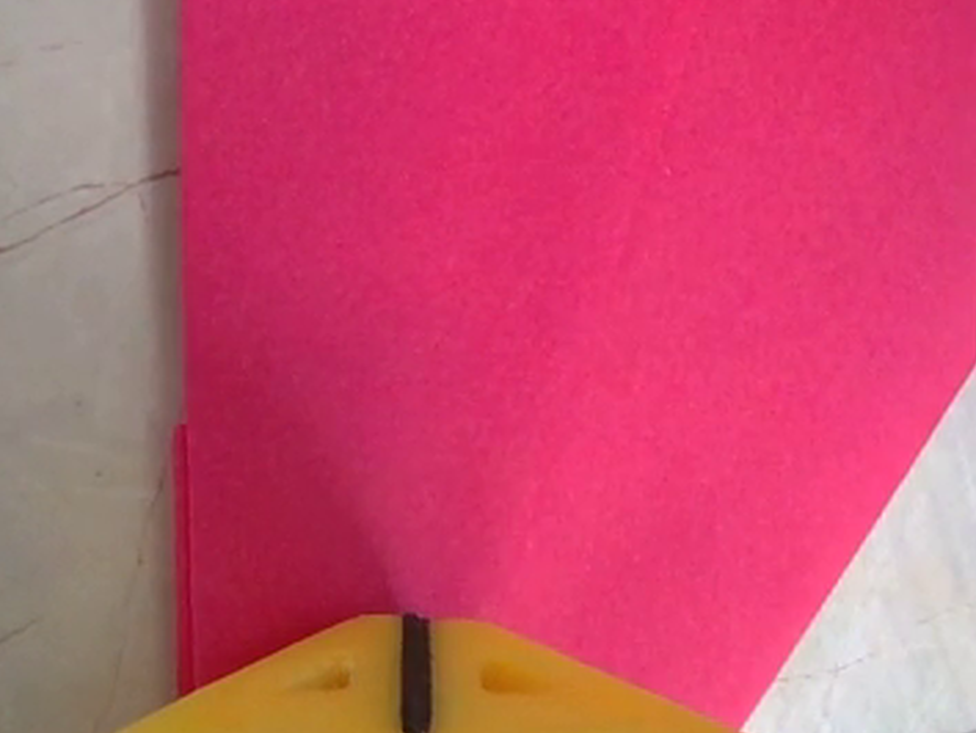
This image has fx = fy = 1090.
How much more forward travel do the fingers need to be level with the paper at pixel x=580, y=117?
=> Approximately 1 inch
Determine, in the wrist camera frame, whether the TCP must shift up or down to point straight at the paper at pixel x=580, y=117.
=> Up
